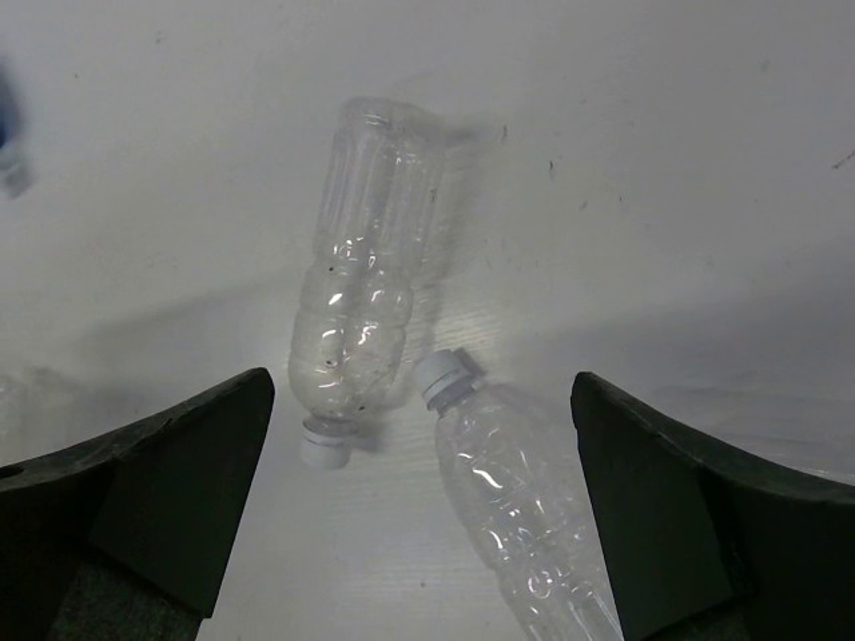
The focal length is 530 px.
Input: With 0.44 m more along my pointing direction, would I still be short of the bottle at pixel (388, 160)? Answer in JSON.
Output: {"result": false}
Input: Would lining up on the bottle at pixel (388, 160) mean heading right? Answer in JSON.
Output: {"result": false}
